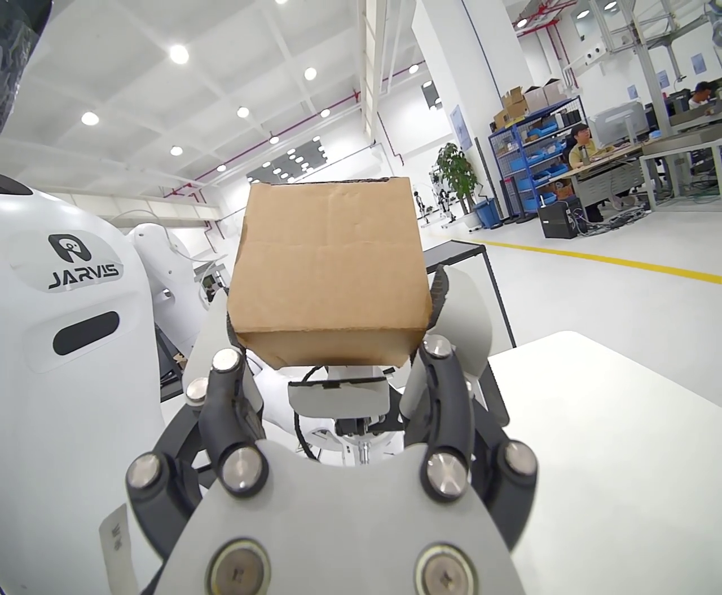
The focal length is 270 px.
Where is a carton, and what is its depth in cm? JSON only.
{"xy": [328, 271], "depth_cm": 10.2}
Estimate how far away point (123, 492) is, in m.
0.259
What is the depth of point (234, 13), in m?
3.313
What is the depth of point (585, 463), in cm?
38.1
